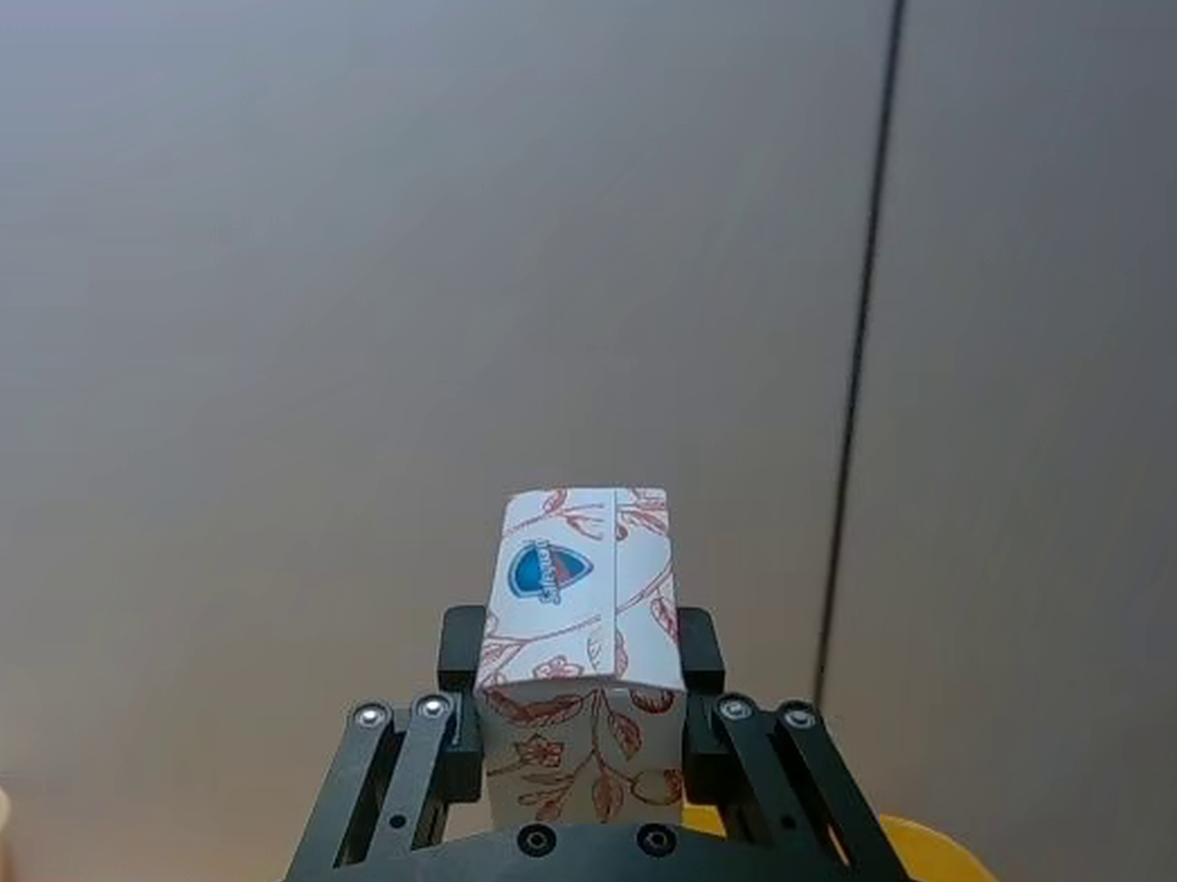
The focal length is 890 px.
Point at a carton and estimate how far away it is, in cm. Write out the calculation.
Position in the image: (577, 687)
Endpoints: (481, 660), (677, 652)
Apparent span = √((677 - 481)² + (660 - 652)²) = 196 px
Actual span ≈ 3.4 cm
Depth = focal length · actual span / apparent span = 890 · 3.4 / 196 = 15.4 cm
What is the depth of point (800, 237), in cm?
38.5
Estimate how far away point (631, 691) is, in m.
0.15
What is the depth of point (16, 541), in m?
0.44
